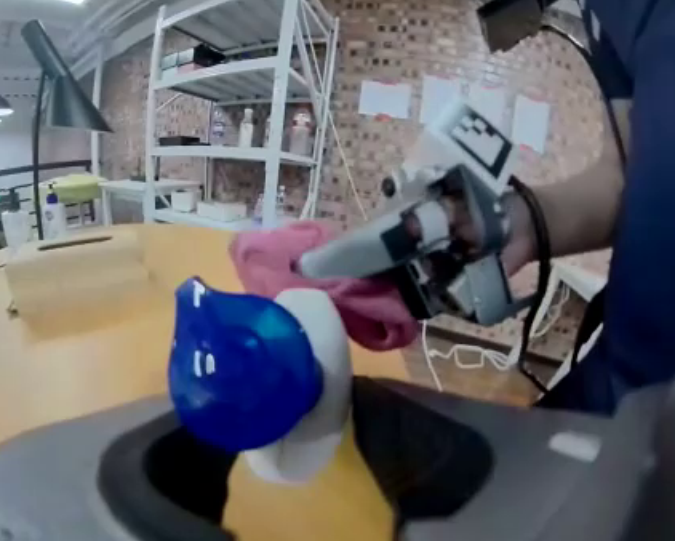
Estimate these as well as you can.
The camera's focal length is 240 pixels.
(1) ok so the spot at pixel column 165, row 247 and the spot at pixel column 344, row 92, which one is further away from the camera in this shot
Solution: the spot at pixel column 344, row 92
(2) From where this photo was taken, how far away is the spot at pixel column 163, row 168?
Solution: roughly 1.77 m
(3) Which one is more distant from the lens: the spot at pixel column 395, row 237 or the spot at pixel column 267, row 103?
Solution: the spot at pixel column 267, row 103
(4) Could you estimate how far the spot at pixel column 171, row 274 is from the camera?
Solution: roughly 0.39 m
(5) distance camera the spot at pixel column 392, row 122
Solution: roughly 1.25 m
